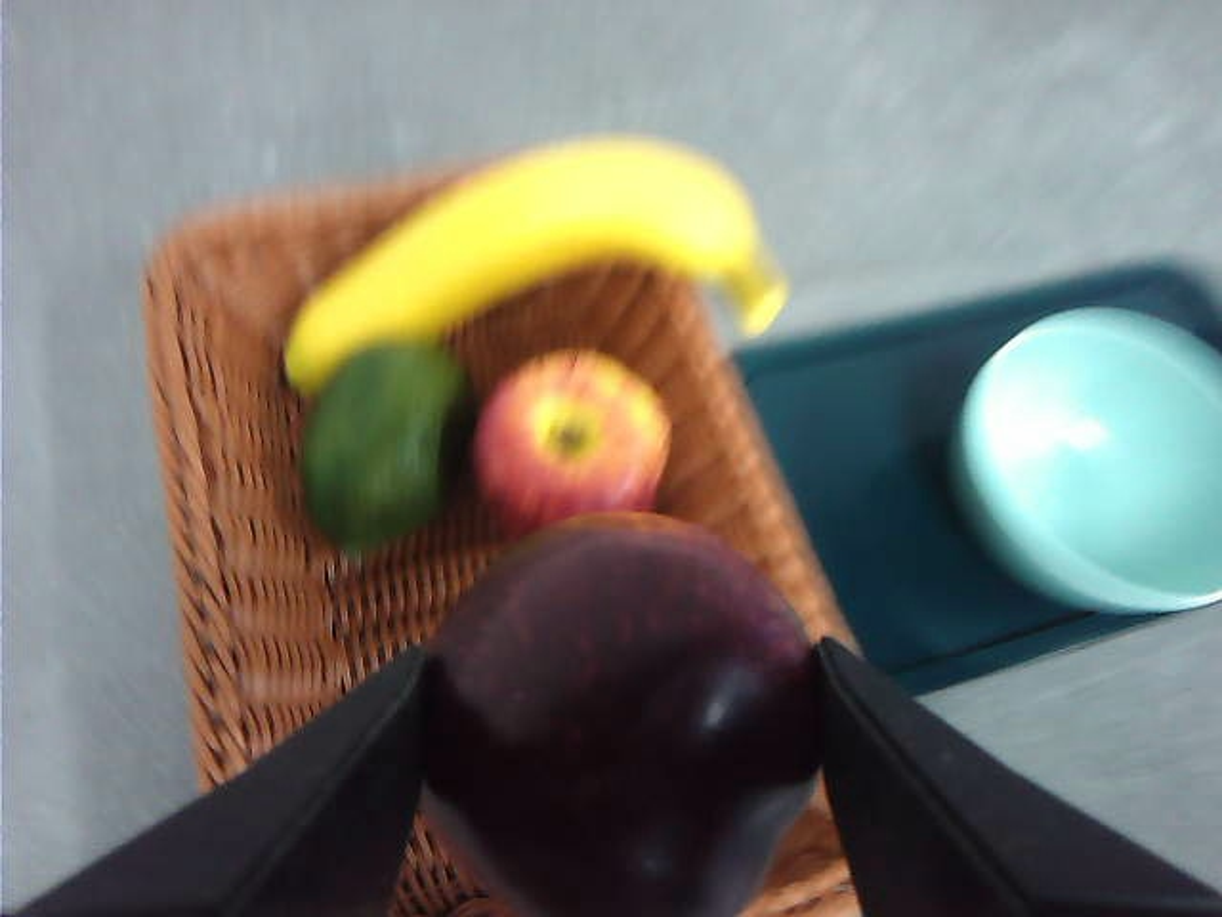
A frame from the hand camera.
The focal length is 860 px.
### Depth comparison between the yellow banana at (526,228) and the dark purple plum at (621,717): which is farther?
The yellow banana.

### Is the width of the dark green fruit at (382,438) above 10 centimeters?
No.

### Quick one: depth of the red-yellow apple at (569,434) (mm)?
296 millimeters.

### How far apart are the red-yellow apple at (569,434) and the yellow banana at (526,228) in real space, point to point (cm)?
8.3 centimeters.

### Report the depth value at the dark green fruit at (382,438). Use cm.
30.1 centimeters.

